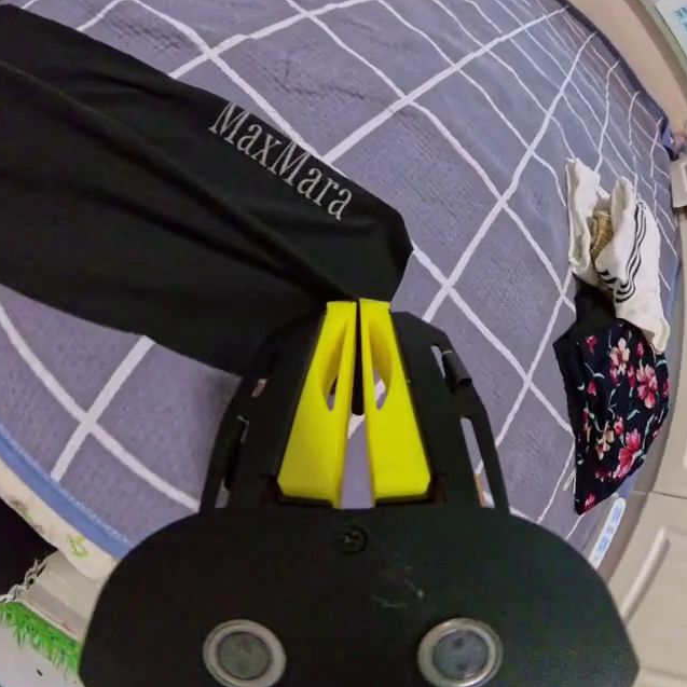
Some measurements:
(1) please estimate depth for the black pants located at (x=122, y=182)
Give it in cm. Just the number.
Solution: 19.0
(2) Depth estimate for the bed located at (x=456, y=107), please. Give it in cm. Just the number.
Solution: 30.9
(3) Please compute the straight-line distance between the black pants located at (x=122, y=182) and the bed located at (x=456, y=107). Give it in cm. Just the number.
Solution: 40.3
